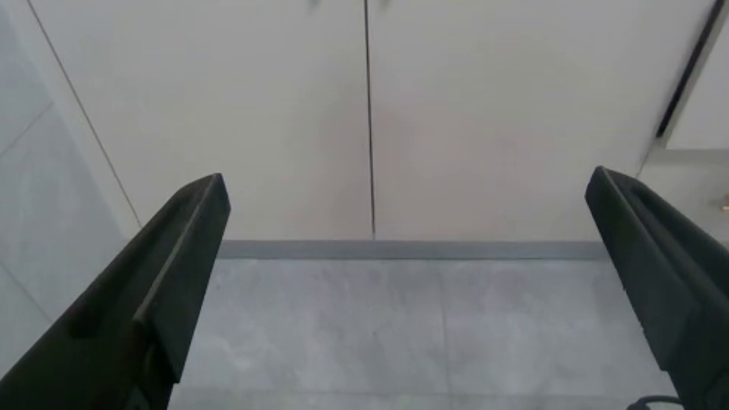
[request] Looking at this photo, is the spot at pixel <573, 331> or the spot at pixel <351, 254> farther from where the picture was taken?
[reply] spot at pixel <351, 254>
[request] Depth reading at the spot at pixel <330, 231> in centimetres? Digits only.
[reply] 86.7
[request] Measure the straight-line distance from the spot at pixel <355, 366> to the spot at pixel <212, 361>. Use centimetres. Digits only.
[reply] 24.8
